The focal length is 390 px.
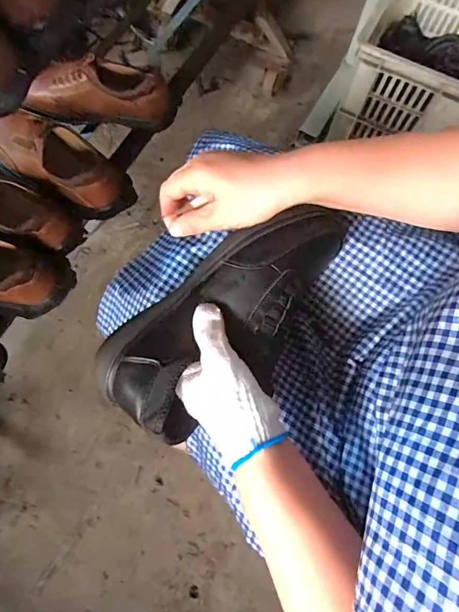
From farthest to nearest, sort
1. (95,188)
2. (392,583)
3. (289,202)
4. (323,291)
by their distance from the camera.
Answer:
(95,188)
(323,291)
(289,202)
(392,583)

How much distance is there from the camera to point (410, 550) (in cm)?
20.2

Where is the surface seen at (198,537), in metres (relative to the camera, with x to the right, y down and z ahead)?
(-0.062, 0.469, 0.820)

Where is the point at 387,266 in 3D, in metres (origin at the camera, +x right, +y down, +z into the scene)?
(0.176, -0.044, 0.431)

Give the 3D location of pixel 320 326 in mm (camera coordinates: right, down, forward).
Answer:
(107, 24, 462)

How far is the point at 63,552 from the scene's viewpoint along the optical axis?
79.2 centimetres

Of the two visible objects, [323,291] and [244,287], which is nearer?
[244,287]

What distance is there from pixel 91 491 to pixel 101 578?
15.7 centimetres

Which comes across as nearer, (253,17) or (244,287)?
(244,287)

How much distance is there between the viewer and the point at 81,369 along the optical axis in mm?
906

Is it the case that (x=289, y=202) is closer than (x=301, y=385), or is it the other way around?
(x=289, y=202)

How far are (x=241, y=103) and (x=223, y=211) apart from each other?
34.64 inches

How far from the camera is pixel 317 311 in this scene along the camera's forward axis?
47.0cm

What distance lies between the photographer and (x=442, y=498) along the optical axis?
20.0cm

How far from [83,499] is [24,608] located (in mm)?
207

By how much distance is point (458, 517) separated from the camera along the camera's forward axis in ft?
0.63

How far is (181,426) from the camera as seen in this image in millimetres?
336

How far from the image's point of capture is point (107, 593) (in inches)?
31.10

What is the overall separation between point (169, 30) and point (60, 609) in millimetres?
1371

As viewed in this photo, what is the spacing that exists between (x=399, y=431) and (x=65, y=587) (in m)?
0.83

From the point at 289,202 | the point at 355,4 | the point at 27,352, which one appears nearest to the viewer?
the point at 289,202

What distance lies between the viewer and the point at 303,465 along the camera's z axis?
32.6 centimetres

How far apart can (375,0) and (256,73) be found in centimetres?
32.3
